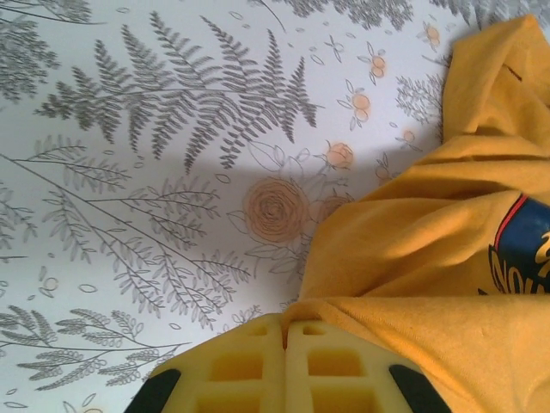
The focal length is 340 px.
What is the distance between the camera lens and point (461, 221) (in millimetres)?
165

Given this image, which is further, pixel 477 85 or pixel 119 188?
pixel 477 85

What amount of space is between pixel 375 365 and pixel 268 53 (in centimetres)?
20.3

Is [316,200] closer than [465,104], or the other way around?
[316,200]

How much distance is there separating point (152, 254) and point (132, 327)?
0.124 ft

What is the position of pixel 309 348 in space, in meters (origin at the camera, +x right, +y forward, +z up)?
(0.007, 0.071, -0.030)

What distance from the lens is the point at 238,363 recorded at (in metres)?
0.072

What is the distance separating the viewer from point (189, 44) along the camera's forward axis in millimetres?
204

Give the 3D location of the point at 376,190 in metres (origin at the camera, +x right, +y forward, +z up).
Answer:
(0.062, 0.210, 0.010)

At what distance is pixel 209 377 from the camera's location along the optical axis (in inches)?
2.53

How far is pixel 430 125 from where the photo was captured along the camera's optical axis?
24.4 cm

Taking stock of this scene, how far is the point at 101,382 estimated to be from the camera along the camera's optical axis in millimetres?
161

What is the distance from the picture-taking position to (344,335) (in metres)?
0.076

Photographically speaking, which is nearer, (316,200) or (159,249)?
(159,249)

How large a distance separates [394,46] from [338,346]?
0.794ft

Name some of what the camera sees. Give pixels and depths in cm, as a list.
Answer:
- shirt [412, 249]: 15.0 cm

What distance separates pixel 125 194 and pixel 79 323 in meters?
0.067

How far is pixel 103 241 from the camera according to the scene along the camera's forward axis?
172mm
